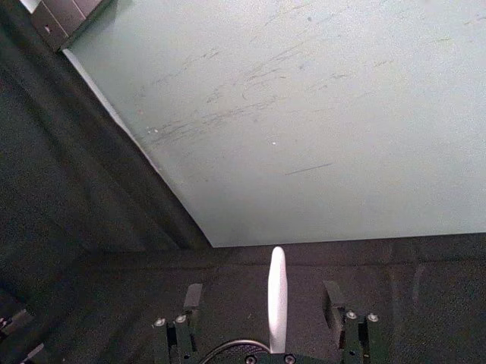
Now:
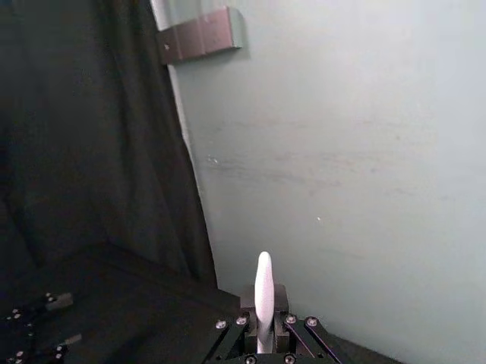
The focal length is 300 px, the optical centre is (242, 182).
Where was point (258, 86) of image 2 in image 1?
[154, 29]
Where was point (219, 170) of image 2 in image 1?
[163, 138]
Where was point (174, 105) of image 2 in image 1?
[89, 91]
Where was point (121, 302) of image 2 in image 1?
[102, 301]
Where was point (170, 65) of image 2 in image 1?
[64, 49]
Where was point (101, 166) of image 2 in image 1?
[41, 181]
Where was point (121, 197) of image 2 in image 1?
[79, 204]
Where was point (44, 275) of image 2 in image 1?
[29, 308]
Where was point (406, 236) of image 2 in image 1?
[361, 121]
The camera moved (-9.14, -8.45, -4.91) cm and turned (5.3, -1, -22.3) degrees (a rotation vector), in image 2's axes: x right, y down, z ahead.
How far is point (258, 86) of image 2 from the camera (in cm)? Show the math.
In image 1: (154, 29)
Lens distortion: small
Corrected for the turn = (154, 29) rotated by (-5.3, 1, 22.3) degrees = (220, 43)
Disparity in y = 43 - 86 = -43 px
Pixels from centre = 43 - 182 = -139 px
Depth = (focal length * move down - pixels from centre * move ahead) / disparity = (300 * (-8.45) - (-139) * (-4.91)) / (-43) = (-2535 - 682.49) / (-43) = -3217.49 / (-43) = 74.8 cm
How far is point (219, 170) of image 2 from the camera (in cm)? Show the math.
In image 1: (163, 138)
Lens distortion: small
Corrected for the turn = (163, 138) rotated by (-5.3, 1, 22.3) degrees = (186, 140)
Disparity in x = 186 - 219 = -33 px
Pixels from centre = 186 - 242 = -56 px
Depth = (focal length * move right - pixels from centre * move ahead) / disparity = (300 * (-9.14) - (-56) * (-4.91)) / (-33) = (-2742 - 274.96) / (-33) = -3016.96 / (-33) = 91.4 cm
